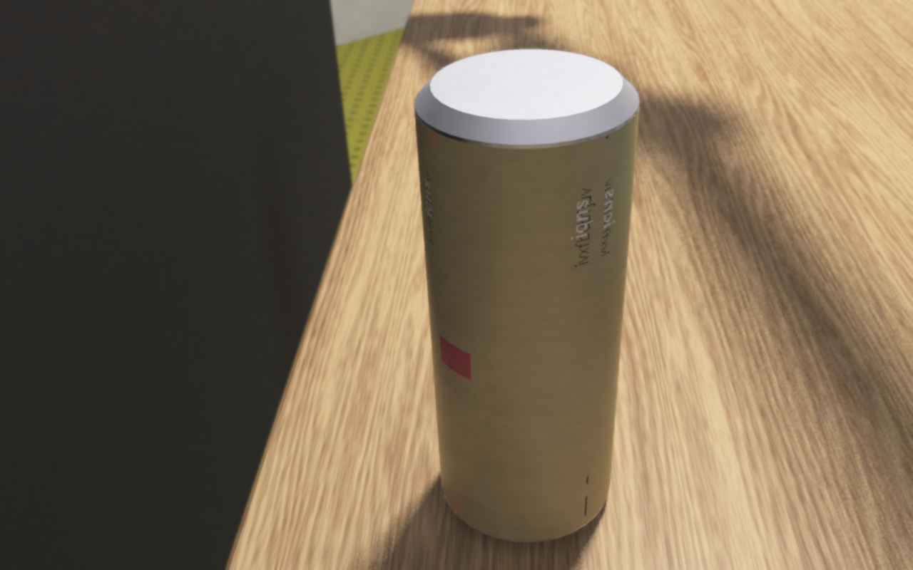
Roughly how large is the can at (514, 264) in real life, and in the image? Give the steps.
Physical size ≈ 13.8 cm
Endpoints: (493, 537), (531, 49)
Size in pixels = sqrt((531 - 493)^2 + (537 - 49)^2) = 489 px
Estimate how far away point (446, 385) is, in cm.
24.0
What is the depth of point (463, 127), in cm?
19.3
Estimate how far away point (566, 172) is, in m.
0.192
